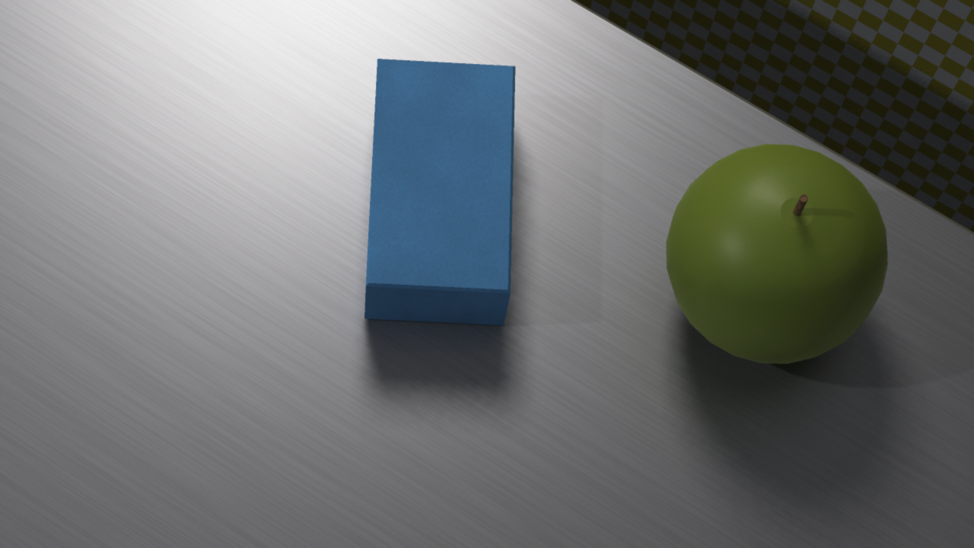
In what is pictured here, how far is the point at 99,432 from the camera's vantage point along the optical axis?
654mm

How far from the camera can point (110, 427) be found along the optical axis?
0.655 metres

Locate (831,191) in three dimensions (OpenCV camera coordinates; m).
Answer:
(0.105, -0.025, 0.634)

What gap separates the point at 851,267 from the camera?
0.630 m

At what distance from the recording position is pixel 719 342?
650 mm

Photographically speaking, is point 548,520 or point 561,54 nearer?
point 548,520

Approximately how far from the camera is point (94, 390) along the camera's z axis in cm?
65.9

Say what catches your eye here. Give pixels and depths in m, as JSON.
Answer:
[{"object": "block", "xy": [441, 192], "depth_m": 0.661}]

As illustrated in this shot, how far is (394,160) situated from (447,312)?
0.169 ft

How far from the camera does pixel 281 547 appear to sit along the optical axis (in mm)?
644

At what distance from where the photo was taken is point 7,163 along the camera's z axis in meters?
0.687

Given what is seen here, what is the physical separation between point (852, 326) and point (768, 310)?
0.104ft

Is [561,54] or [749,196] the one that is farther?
[561,54]

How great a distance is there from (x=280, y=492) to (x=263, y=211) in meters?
0.097

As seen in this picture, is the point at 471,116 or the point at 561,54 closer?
the point at 471,116

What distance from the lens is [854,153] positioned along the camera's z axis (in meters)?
1.239

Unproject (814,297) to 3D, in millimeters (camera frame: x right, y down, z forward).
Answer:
(99, 7, 628)

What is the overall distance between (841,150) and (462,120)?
614mm
